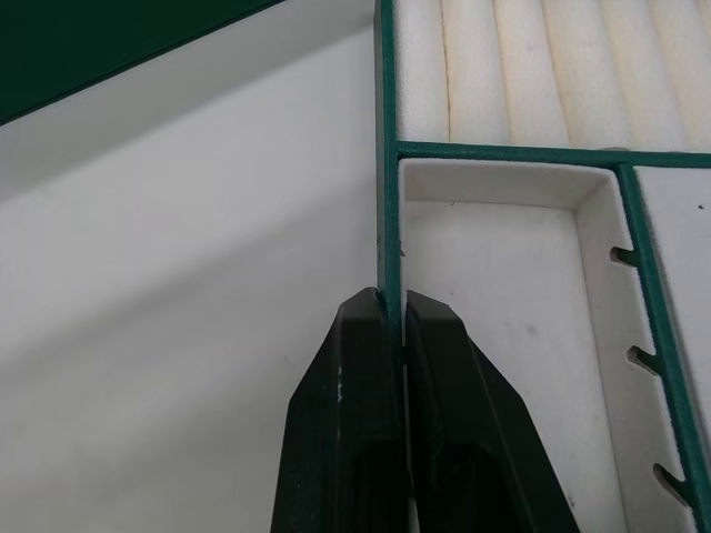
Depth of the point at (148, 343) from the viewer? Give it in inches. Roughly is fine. About 4 inches from the camera.
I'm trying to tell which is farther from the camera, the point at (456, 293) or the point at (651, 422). Looks like the point at (456, 293).
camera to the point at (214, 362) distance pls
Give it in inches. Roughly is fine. That's 4 inches.
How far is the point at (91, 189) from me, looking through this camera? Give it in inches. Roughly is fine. Maybe 5 inches.
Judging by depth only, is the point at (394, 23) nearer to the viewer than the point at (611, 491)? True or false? false
